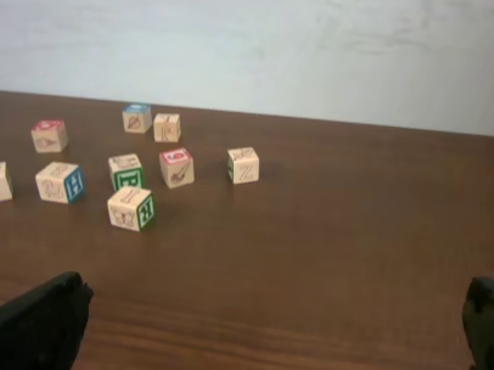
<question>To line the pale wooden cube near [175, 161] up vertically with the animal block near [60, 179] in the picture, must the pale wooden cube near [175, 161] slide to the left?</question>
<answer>yes</answer>
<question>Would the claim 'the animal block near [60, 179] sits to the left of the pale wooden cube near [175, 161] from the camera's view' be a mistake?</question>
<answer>no</answer>
